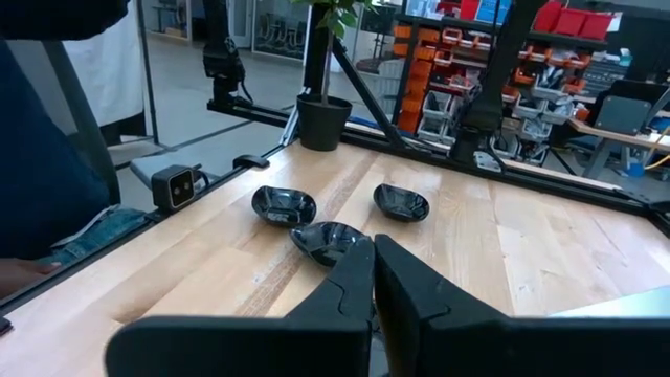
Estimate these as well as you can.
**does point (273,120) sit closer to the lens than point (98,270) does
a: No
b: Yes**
a

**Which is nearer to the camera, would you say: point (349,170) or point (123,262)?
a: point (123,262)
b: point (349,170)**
a

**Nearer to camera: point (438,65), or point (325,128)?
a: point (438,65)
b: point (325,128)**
b

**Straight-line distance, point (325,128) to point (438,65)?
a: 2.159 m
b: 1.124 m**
a

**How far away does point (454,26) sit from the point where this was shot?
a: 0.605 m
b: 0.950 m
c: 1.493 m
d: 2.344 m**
d

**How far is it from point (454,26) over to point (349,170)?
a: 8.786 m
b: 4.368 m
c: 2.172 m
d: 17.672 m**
c

